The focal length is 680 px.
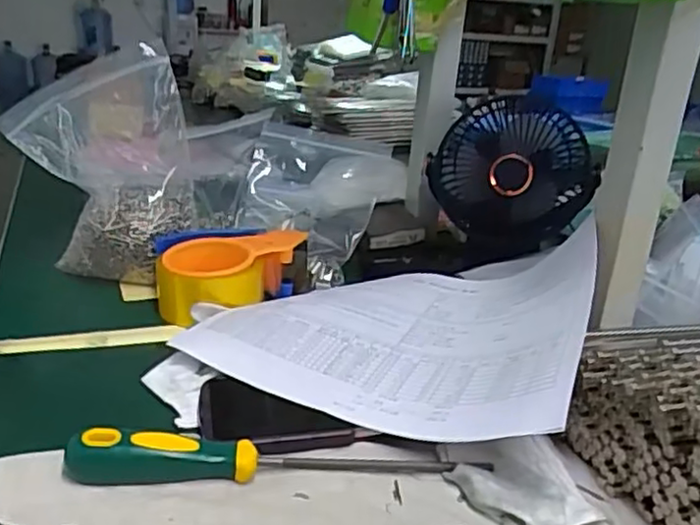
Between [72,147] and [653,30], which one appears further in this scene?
[72,147]

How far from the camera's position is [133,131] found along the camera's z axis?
65.0cm

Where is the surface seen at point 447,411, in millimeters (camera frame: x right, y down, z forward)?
(62, 95, 431)

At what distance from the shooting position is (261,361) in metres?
0.489

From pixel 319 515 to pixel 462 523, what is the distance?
0.082 m

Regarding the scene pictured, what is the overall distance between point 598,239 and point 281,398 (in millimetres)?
247

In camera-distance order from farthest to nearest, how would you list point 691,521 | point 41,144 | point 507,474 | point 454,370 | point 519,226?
1. point 519,226
2. point 41,144
3. point 454,370
4. point 507,474
5. point 691,521

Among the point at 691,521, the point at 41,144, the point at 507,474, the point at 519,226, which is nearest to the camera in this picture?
the point at 691,521

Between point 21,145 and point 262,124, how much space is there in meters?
0.251

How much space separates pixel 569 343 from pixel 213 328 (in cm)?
26.1

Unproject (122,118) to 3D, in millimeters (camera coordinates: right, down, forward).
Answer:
(-216, -137, 646)

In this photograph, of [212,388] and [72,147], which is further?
[72,147]

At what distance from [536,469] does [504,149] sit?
1.137 feet

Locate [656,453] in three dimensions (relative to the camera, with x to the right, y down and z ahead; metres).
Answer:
(0.177, 0.111, 0.394)

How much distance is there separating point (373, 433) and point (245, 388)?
0.320 feet

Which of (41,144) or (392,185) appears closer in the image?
(41,144)

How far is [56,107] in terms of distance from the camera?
64.0 centimetres

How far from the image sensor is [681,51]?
0.426 m

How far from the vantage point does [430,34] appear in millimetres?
661

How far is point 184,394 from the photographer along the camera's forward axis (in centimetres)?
46.7

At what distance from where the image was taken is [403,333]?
0.522 meters

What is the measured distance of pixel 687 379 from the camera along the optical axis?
1.169 ft

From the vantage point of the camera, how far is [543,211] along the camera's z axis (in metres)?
0.705
